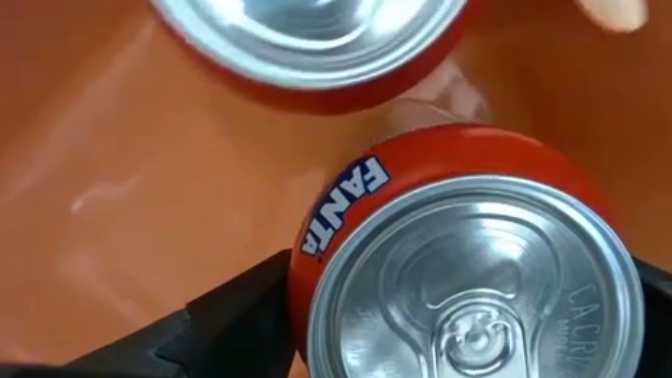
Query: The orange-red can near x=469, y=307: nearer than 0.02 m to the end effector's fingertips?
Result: no
